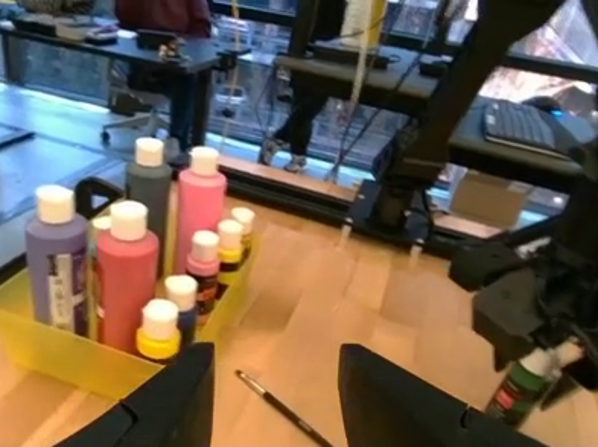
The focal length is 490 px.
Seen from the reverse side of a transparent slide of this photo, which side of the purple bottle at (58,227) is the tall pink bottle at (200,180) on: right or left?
left
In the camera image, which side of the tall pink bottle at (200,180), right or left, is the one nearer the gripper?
right
